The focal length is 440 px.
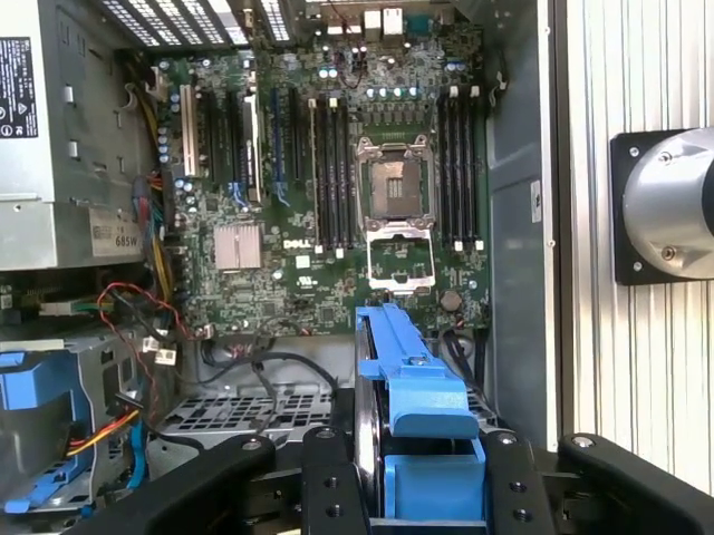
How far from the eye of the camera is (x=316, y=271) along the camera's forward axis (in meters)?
0.440

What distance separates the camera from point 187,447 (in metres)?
0.359

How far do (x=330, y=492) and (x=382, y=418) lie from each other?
27 millimetres

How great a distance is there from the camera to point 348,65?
0.425 metres

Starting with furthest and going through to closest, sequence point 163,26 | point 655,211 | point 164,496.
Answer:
point 655,211 → point 163,26 → point 164,496

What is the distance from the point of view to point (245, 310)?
17.39 inches

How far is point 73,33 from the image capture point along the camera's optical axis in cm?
31.4

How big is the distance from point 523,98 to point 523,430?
0.882ft

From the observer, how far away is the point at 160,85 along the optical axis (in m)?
0.405

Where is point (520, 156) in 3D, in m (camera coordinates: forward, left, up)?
(0.355, -0.132, 0.093)

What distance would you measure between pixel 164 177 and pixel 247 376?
21.5 cm

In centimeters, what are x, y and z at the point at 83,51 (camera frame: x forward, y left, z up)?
(32.7, 20.9, 16.5)

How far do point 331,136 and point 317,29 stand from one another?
10.1cm

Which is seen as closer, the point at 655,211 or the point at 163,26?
the point at 163,26

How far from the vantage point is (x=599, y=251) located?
46.6cm

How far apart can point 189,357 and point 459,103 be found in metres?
0.376

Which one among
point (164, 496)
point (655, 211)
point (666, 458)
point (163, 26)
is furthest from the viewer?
point (666, 458)

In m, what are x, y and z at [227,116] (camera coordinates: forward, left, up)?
(0.427, 0.130, 0.151)

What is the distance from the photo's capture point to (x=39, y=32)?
281 mm

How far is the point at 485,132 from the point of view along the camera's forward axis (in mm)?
431

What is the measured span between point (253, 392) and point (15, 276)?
0.234m

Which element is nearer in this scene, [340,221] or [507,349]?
[507,349]

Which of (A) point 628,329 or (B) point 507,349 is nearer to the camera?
(B) point 507,349
